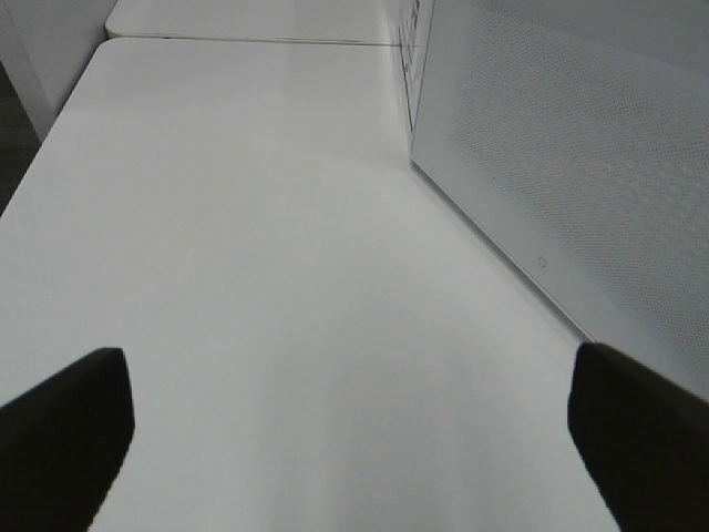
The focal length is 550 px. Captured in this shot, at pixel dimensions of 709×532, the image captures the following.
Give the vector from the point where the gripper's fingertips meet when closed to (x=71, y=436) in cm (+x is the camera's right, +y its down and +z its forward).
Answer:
(-4.9, 0.2, -2.5)

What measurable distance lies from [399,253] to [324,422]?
159mm

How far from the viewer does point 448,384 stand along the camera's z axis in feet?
1.241

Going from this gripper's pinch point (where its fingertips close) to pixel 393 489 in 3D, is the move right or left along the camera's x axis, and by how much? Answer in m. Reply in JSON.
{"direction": "right", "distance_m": 0.025}

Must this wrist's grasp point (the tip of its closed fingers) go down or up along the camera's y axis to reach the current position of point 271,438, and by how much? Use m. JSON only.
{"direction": "down", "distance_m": 0.093}

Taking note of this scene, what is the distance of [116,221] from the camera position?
1.560ft

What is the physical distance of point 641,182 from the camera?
1.018ft

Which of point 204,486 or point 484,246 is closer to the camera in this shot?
point 204,486

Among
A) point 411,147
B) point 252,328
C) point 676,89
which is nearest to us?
point 676,89

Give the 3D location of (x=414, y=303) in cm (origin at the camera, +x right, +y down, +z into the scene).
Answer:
(4.8, 4.8, 42.4)

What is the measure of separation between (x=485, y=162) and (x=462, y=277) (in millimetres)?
94

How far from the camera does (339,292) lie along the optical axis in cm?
43.0

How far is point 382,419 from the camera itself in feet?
1.179

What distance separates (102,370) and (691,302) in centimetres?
31.0

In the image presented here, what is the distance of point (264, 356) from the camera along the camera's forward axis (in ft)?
1.275

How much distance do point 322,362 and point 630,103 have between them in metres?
0.251

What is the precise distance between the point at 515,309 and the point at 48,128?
1.691 feet

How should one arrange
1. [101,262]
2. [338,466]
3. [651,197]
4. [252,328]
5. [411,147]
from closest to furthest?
[651,197] < [338,466] < [252,328] < [101,262] < [411,147]

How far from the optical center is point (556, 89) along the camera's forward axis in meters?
0.342

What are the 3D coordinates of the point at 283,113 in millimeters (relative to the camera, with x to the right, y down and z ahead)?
(-74, -138, 587)

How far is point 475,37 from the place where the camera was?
39.4cm

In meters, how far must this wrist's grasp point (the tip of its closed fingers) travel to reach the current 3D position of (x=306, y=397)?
0.259

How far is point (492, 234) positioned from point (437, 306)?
0.087 m

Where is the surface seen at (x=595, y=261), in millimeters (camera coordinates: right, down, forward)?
(161, 13, 364)

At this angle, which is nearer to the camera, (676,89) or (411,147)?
(676,89)

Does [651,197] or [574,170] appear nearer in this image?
[651,197]

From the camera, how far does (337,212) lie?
48.9 centimetres
